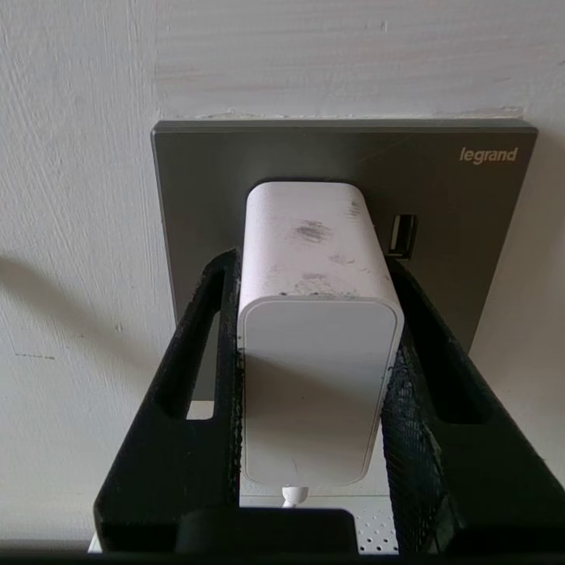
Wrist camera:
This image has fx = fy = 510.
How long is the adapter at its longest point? Roughly 7.1 centimetres at its longest.
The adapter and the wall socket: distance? It's about 5.9 centimetres.
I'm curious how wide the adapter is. That'd be about 3.0 centimetres.
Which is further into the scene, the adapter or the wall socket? Looks like the wall socket.
